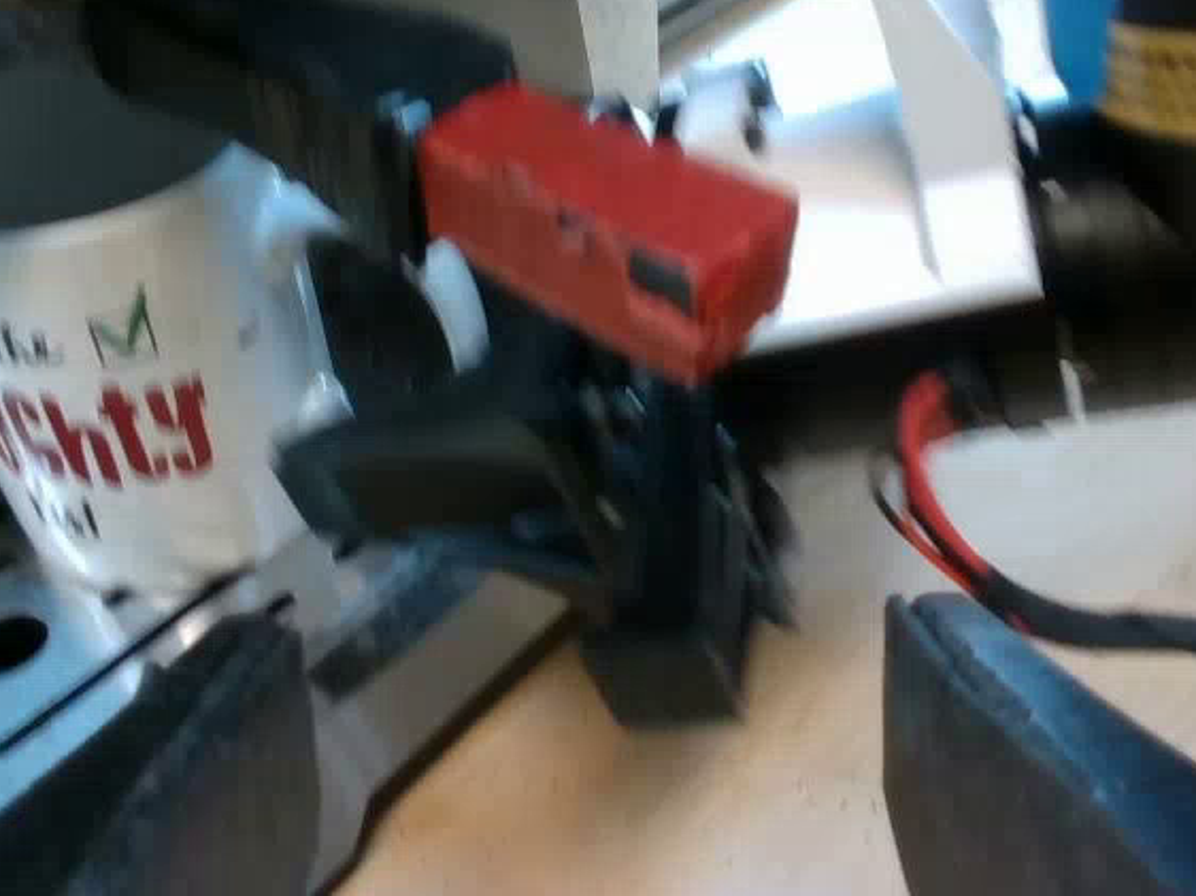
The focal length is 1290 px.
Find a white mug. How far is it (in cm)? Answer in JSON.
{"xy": [98, 256], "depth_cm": 24.0}
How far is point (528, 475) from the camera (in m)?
0.209
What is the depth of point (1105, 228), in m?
0.191
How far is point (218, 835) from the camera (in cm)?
9.5
